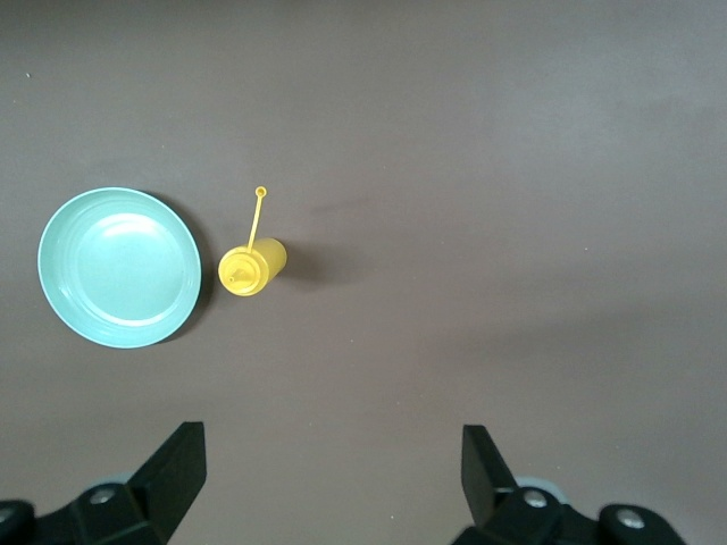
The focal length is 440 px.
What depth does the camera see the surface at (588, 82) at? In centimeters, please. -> 53.1 centimeters
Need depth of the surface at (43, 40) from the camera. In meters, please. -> 0.518 meters
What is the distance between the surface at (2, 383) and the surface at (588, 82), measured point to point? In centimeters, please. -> 84.7 centimeters
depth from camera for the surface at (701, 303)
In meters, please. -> 0.575 meters
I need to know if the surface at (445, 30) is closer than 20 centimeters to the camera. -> no
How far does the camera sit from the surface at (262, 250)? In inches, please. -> 17.5 inches
